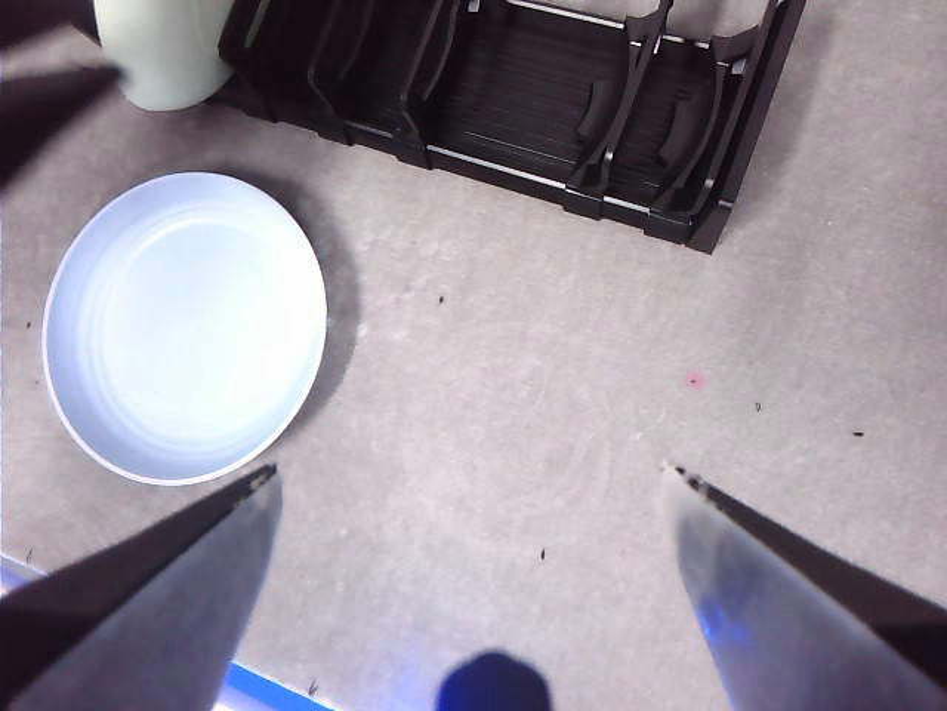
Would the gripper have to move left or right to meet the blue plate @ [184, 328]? left
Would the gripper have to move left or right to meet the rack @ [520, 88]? right
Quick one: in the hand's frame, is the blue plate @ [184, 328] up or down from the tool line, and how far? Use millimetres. 75 millimetres down
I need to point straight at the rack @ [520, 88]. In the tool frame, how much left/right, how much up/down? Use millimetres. 23 millimetres right; 76 millimetres up
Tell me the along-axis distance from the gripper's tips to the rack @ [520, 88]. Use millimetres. 336 millimetres
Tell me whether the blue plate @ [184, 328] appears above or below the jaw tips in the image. above
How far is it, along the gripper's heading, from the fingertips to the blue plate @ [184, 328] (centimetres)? 31.1 centimetres
